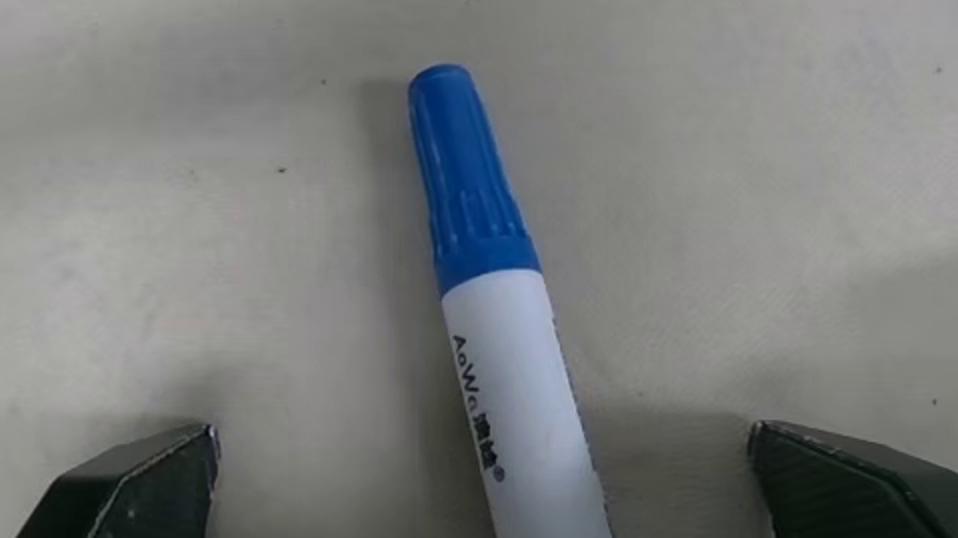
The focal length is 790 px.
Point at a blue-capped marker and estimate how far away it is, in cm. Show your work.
Position in the image: (527, 443)
Edges: (485, 484), (590, 457)
Apparent size = √((590 - 485)² + (484 - 457)²) = 108 px
Real size ≈ 1.3 cm
Distance from the camera = focal length · real size / apparent size = 790 · 1.3 / 108 = 9.5 cm
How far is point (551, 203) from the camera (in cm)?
11.5
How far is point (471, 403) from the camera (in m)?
0.095
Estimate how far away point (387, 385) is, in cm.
10.6
